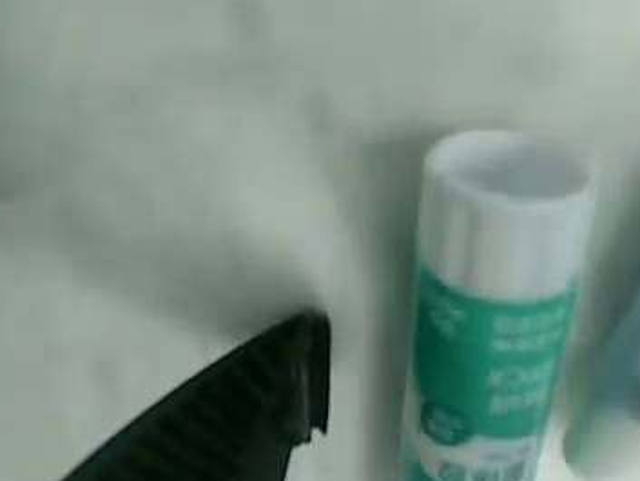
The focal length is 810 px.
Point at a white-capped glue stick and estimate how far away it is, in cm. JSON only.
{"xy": [504, 207], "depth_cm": 10.0}
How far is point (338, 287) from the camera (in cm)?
12.6
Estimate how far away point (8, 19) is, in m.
0.107
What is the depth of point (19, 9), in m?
0.106
